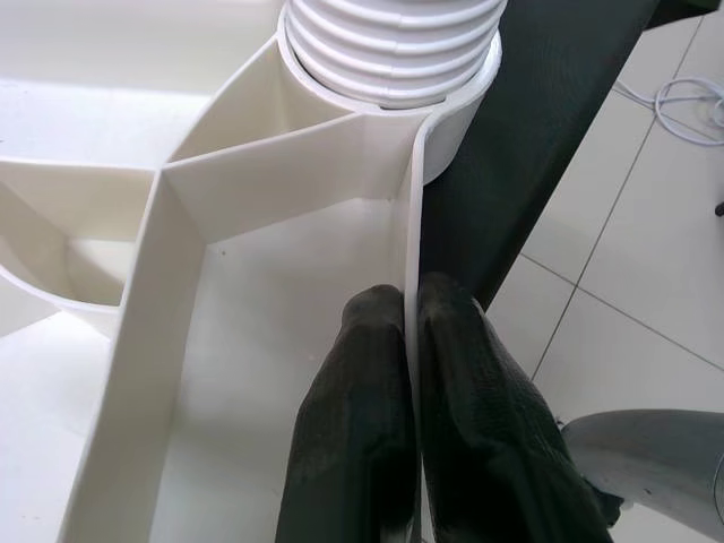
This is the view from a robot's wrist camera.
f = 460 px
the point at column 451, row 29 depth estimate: 108 mm
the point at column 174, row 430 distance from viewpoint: 132 mm
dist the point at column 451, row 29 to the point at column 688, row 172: 1142 mm
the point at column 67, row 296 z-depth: 157 mm
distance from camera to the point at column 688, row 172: 1000 mm
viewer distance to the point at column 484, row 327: 73 mm
